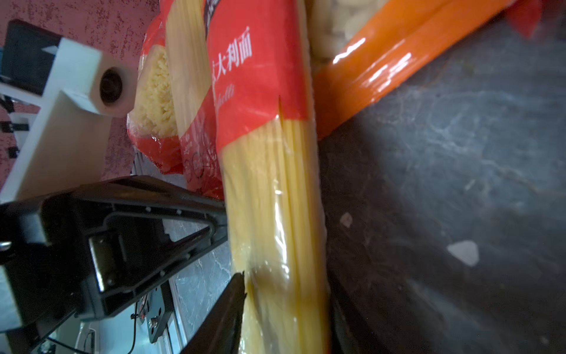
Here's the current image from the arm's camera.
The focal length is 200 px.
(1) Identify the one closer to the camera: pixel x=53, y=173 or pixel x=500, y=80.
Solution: Pixel x=500, y=80
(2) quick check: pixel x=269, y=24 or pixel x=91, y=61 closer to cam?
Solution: Pixel x=269, y=24
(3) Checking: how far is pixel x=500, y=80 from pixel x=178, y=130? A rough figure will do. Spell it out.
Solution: Twenty-one centimetres
